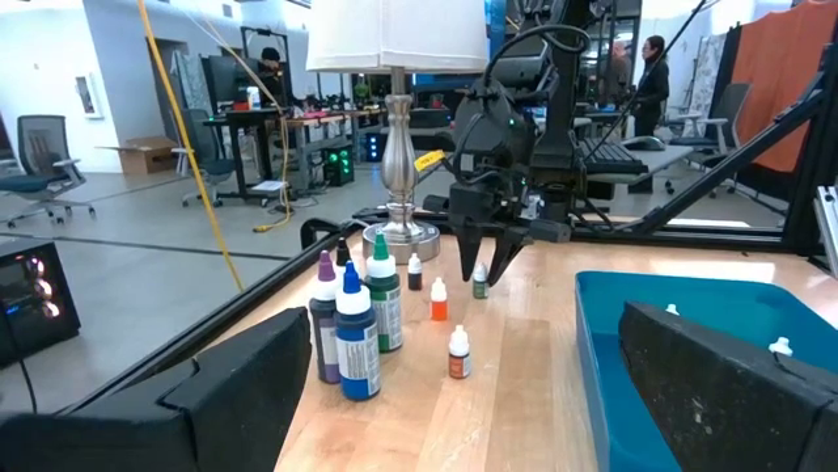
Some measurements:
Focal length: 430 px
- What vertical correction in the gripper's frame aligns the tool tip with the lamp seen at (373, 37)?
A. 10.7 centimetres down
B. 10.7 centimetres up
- B
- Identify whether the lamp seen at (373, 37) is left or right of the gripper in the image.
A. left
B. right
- A
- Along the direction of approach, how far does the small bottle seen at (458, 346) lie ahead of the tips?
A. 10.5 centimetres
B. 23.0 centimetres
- B
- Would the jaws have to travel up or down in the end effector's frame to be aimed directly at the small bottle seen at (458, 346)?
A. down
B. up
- A
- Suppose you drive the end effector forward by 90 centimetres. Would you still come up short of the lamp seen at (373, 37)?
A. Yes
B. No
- B
